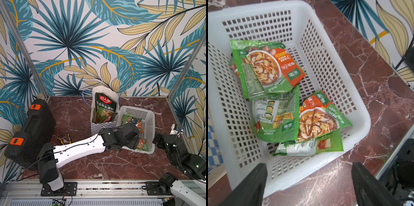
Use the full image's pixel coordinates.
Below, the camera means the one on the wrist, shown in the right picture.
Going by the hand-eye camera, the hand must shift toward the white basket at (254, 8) up.
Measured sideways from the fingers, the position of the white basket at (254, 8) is five inches left.
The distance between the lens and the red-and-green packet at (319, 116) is eleven inches.
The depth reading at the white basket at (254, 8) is eleven inches.
